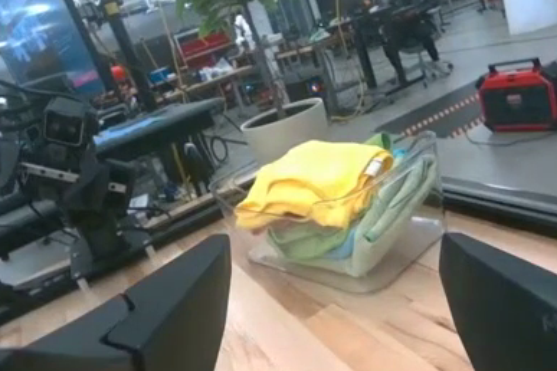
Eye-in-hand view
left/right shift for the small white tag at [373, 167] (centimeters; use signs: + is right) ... 7
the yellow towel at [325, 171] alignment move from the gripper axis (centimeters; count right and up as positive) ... 3, -12
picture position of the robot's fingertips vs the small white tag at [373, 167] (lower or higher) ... lower
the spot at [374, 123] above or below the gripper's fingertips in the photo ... above
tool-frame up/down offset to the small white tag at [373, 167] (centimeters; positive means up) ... -11
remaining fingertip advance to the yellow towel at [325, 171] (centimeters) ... 37
